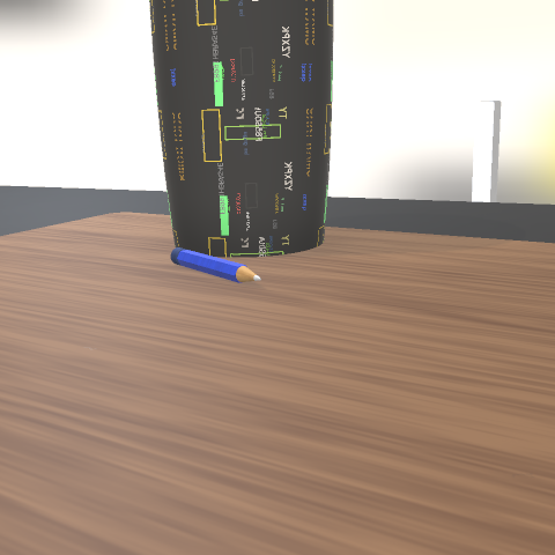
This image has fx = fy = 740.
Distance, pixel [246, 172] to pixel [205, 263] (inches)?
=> approximately 3 inches
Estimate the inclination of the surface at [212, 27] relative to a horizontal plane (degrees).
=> approximately 89°
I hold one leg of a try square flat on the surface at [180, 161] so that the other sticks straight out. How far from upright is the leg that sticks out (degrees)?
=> approximately 87°
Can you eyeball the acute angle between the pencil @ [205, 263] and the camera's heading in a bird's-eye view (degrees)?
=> approximately 39°
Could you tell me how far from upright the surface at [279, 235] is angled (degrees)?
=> approximately 5°
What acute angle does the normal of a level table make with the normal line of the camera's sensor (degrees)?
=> approximately 76°
